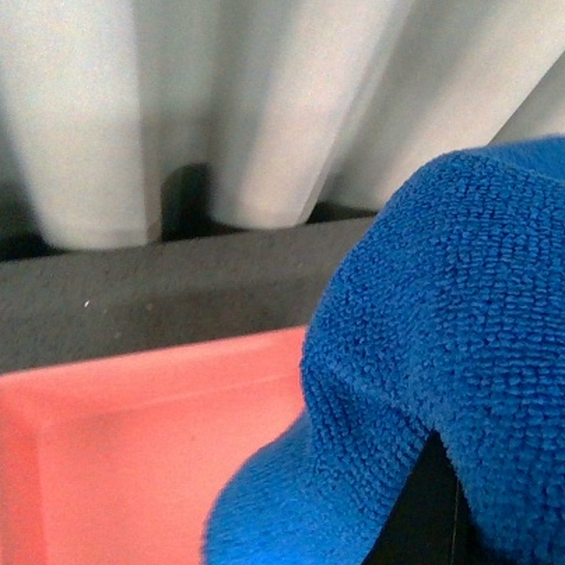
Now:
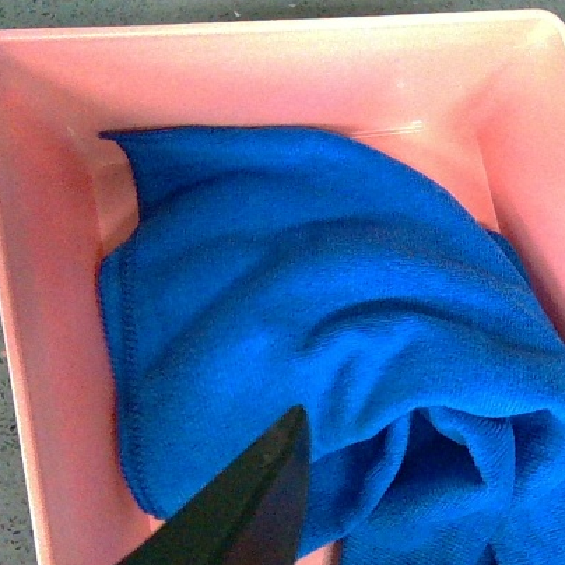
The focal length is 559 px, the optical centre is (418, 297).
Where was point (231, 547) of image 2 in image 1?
on the gripper
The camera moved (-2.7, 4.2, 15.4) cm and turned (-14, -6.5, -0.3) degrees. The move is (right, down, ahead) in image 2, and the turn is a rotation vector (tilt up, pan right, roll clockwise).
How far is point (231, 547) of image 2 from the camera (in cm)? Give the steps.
Match in image 1: it moves with the camera, so can't triangulate
Depth by eye ≈ 7.0 cm
